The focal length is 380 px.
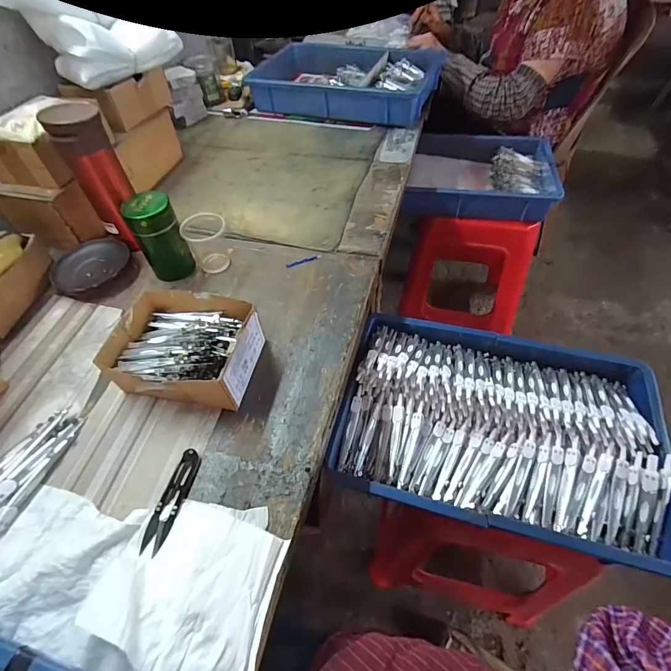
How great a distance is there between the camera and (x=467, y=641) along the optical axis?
1.609 feet

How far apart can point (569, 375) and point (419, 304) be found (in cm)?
53.3

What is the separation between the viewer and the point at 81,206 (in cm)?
59.9

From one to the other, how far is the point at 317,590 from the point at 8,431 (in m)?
0.687

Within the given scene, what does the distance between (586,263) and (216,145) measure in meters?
1.226

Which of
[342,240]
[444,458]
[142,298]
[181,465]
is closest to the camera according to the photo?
[181,465]

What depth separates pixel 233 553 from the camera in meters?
0.349

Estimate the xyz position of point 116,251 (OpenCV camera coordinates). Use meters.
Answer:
(-0.345, -0.132, 0.600)

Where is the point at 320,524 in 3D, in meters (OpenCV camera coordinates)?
(-0.036, 0.451, 0.907)

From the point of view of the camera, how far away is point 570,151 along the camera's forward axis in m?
1.097

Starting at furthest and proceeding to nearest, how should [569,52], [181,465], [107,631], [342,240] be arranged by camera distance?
1. [569,52]
2. [342,240]
3. [181,465]
4. [107,631]

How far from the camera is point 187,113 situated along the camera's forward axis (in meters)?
0.880

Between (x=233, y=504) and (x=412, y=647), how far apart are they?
23.8 centimetres

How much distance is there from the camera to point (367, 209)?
2.191ft

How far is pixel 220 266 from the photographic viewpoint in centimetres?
60.1

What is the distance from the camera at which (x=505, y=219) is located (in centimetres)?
85.5

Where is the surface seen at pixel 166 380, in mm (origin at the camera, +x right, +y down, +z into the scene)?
(-179, 48, 403)

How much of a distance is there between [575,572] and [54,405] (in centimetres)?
71.3

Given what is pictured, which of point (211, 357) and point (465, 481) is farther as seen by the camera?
point (465, 481)

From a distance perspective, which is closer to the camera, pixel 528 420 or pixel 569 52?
pixel 528 420

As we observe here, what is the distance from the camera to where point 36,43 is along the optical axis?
609mm

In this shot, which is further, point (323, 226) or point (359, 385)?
point (323, 226)

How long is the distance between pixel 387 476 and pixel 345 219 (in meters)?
0.416
